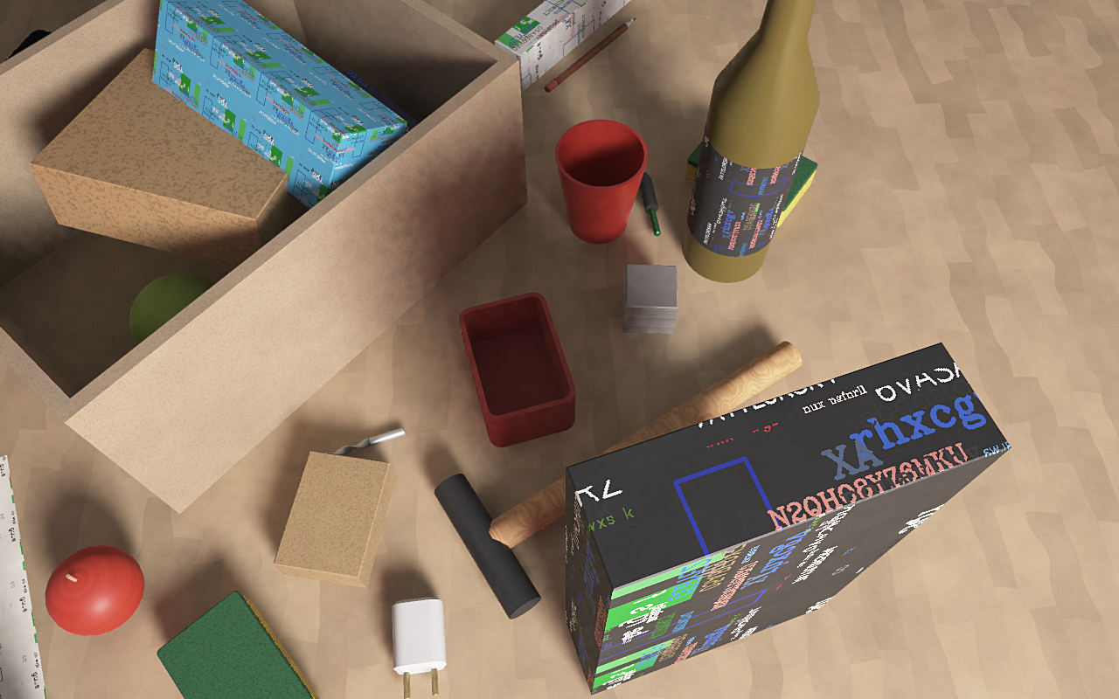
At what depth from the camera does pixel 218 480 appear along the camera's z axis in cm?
65.8

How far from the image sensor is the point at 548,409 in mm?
633

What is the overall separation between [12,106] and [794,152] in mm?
603

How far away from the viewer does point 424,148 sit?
2.017 feet

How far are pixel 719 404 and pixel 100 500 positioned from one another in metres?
0.487

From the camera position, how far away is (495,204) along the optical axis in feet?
2.447

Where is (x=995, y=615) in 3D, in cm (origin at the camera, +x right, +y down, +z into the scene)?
(31.3, 19.1, 60.4)

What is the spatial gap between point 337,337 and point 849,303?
17.19 inches

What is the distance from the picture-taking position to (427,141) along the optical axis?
61.4 cm

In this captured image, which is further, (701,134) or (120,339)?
(701,134)

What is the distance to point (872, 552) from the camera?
0.460m

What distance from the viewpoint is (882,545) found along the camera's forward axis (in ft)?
1.478

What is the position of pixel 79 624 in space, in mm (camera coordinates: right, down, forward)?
(-321, 184, 563)

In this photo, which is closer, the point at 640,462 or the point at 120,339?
the point at 640,462

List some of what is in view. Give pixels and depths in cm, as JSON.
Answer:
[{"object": "pen", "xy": [587, 56], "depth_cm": 87.6}, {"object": "bin", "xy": [518, 369], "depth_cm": 70.1}]

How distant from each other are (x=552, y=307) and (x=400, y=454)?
7.19 inches

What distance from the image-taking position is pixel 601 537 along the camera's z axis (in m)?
0.325

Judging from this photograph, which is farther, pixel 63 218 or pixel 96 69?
pixel 96 69
